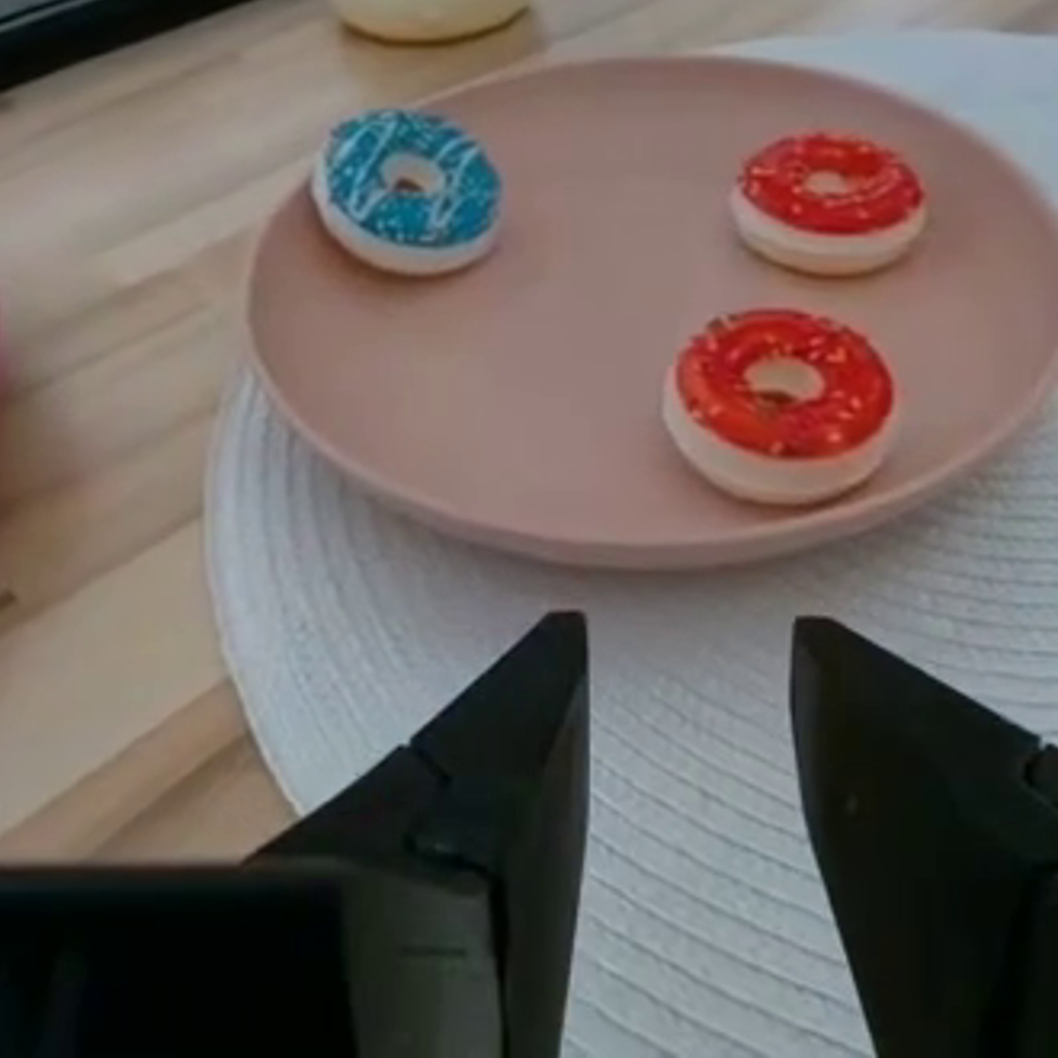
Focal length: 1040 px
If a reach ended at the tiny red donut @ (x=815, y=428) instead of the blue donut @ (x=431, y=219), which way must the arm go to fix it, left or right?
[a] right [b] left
[b] left
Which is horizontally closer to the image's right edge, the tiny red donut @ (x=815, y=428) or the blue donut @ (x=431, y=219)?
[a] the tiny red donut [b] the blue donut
[a] the tiny red donut
